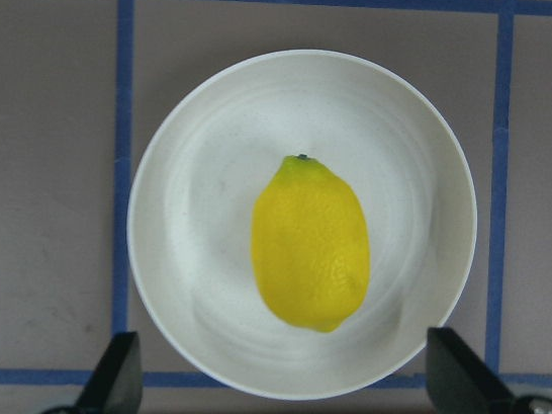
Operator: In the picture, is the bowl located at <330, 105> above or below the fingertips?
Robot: above
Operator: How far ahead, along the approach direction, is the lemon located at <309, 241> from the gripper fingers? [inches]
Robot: 2.6in
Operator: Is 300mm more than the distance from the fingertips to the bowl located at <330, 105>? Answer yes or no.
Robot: yes
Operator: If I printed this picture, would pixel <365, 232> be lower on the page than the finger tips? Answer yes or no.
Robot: no
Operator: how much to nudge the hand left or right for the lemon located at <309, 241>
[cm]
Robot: 1.9cm right
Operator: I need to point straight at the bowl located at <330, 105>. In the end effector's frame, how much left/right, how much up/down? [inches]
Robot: 1.5in right / 3.3in up
